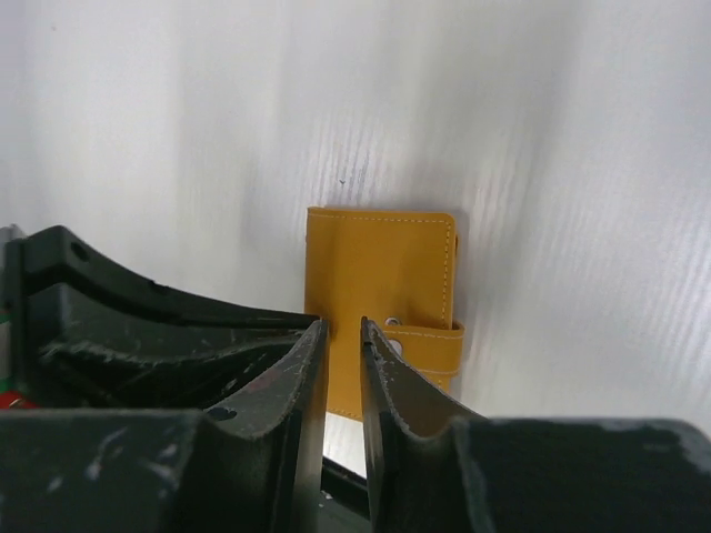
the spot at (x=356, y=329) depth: 20.8 cm
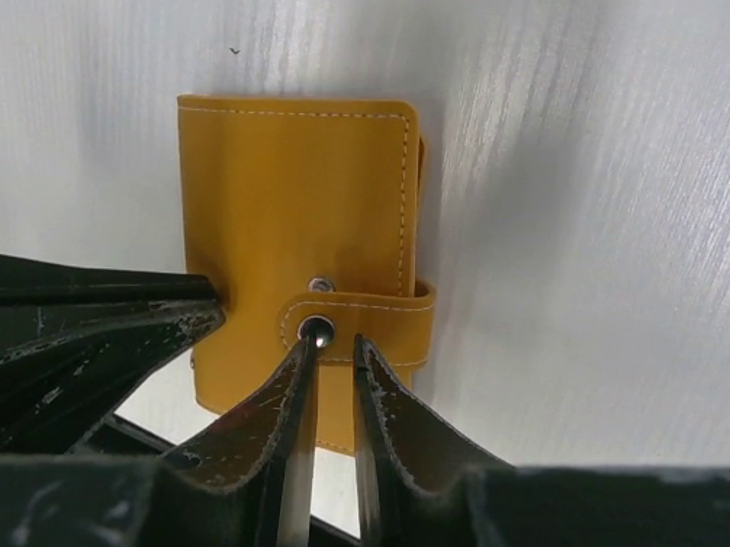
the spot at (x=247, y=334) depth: 17.6 cm
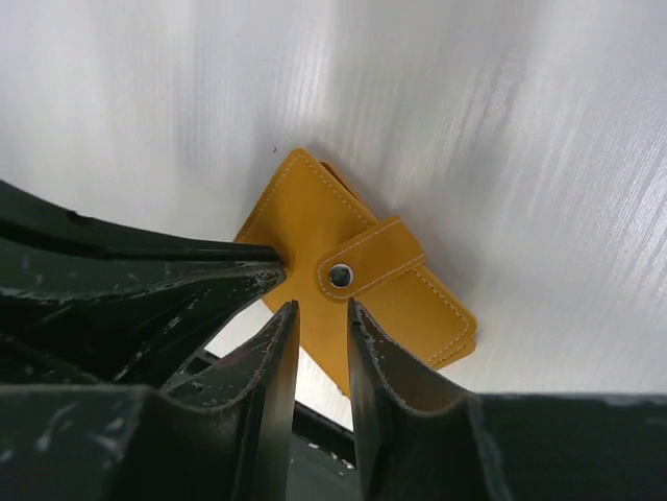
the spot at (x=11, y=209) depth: 12.1 cm
